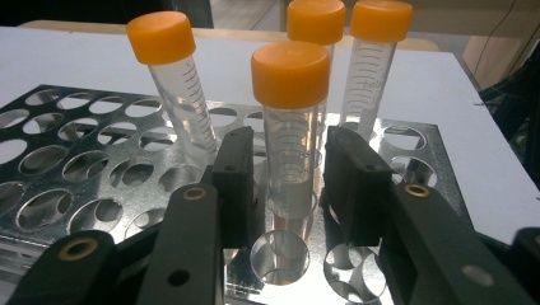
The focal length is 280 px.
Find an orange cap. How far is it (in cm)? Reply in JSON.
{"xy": [159, 34], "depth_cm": 8.6}
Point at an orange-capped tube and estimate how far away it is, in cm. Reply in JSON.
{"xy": [289, 62], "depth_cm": 7.1}
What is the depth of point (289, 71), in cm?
6.9
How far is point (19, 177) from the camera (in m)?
0.119
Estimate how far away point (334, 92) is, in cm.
30.4
